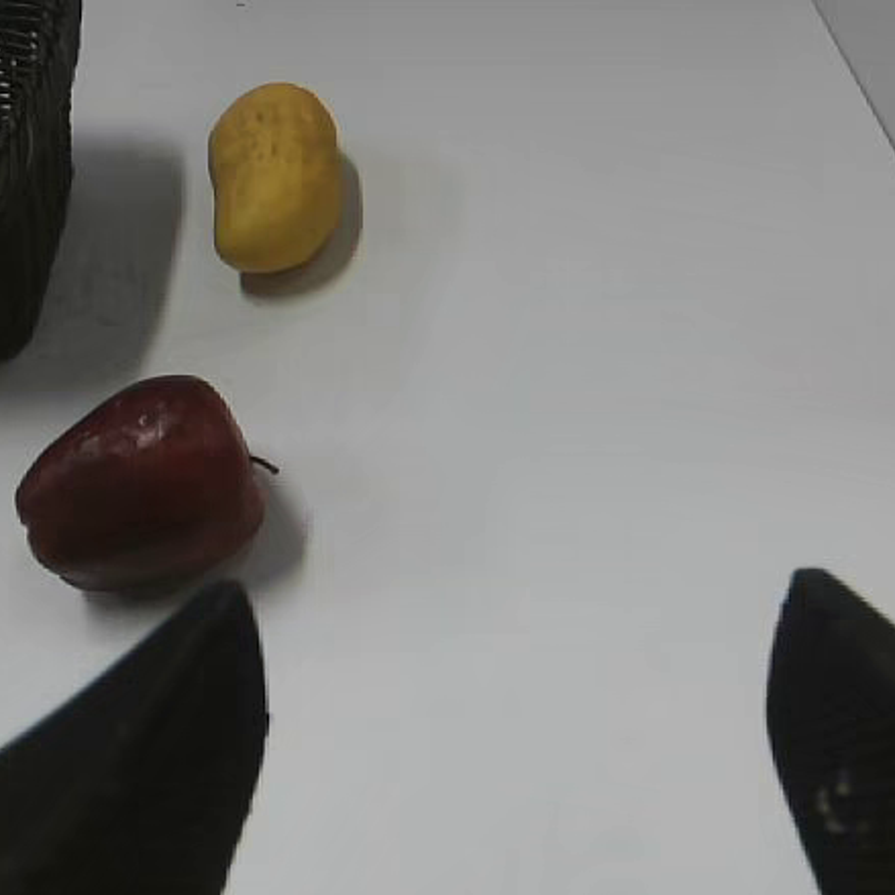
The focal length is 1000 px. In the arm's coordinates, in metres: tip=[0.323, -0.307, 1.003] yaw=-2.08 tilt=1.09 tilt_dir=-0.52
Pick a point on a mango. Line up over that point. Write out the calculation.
Mango: pixel (276, 178)
Going straight down, the gripper lands: below the image
Gap right in the image: about -0.101 m
Gap up in the image: about 0.320 m
Image right, in the arm's axes = (cos(yaw), sin(yaw)) = (cos(-2.08), sin(-2.08)) = (-0.487, -0.873)
Image up, in the arm's axes = (-sin(yaw), cos(yaw)) = (0.873, -0.487)
Move = gap right * image right + gap up * image up = -0.101 * (-0.487, -0.873) + 0.320 * (0.873, -0.487) = (0.329, -0.068) m
Target = tip + move = (0.323, -0.307) + (0.329, -0.068) = (0.652, -0.375) m
Distance to move = sqrt(0.329^2 + (-0.068)^2) = 0.336 m
Lined up before the move (within 0.02 m)? 0.336 >= 0.02, so no
